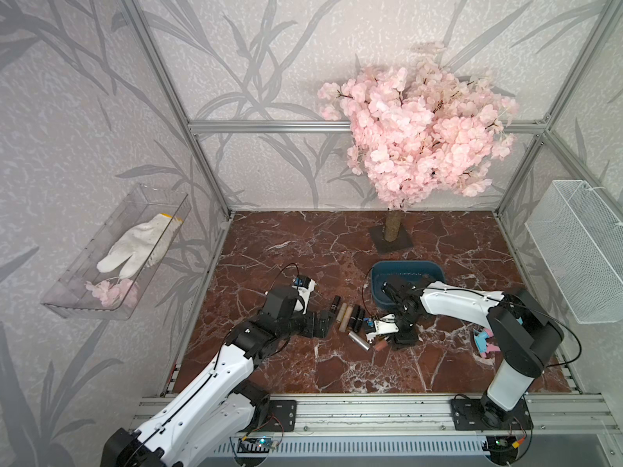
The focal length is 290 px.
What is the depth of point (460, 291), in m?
0.597
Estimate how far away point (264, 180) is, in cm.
115.4
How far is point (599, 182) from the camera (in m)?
0.783
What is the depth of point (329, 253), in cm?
109.5
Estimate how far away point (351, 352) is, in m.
0.855
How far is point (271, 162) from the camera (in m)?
1.085
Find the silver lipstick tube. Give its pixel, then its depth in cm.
(360, 341), 86.4 cm
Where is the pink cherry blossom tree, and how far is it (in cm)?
(422, 127), 61.8 cm
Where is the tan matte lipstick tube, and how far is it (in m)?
(344, 322), 0.906 m
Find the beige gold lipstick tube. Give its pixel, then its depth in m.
(340, 313), 0.923 m
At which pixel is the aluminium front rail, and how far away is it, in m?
(571, 416), 0.774 m
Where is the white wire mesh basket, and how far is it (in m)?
(608, 279), 0.616 m
